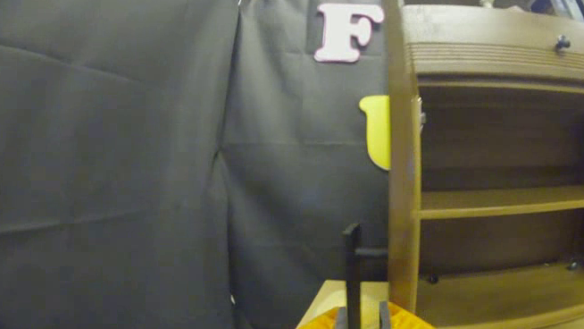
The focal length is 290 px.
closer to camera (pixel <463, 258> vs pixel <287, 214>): Pixel <463, 258>.
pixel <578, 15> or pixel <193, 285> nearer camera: Pixel <578, 15>.
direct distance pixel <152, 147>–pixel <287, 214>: 0.544 metres.
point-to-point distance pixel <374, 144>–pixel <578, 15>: 0.867 metres.
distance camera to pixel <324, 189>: 1.033 metres.
